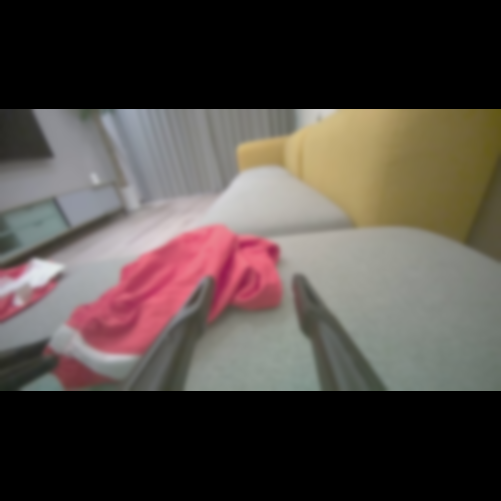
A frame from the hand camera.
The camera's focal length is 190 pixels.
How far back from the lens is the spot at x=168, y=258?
around 25.1 centimeters
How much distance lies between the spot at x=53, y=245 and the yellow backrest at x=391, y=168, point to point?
around 301.5 centimeters
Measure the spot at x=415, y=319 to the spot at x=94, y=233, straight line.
around 289.6 centimeters
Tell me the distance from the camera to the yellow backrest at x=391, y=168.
around 47.5 centimeters
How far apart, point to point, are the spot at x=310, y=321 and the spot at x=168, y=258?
around 21.8 centimeters
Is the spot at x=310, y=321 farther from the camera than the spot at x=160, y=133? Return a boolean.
false
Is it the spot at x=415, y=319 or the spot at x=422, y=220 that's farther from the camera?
the spot at x=422, y=220
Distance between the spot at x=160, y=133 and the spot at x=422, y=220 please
around 398.1 centimeters
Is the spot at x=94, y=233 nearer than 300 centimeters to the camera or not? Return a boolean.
true
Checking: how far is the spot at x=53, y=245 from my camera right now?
around 206.7 centimeters
